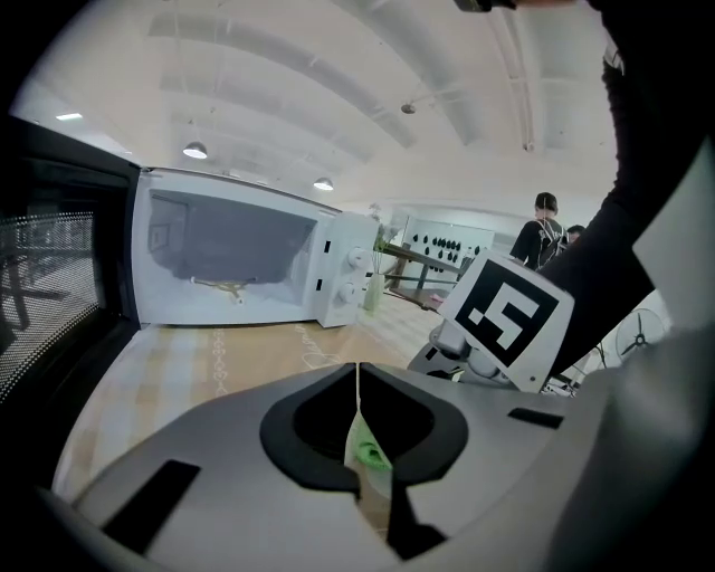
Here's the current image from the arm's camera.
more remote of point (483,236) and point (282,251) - point (483,236)
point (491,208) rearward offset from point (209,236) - 203.7 cm
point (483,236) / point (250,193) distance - 532.3 cm
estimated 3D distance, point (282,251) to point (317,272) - 13.9 cm
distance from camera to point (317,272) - 33.5 cm
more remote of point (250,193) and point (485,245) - point (485,245)
